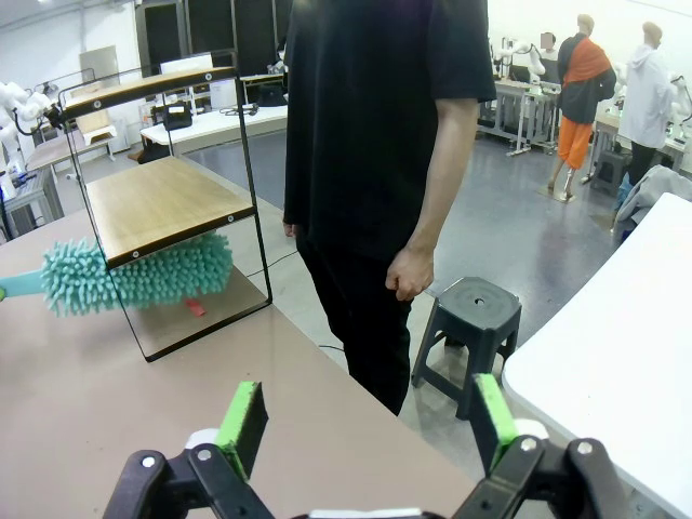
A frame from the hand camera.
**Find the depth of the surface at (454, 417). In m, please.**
1.3

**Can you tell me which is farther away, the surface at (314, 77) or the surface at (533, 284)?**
surface at (533, 284)

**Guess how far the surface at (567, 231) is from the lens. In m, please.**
2.6

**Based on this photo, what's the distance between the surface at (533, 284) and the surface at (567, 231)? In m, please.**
0.9

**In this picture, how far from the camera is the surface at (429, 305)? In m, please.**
1.9

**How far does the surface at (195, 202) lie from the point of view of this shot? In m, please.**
0.5

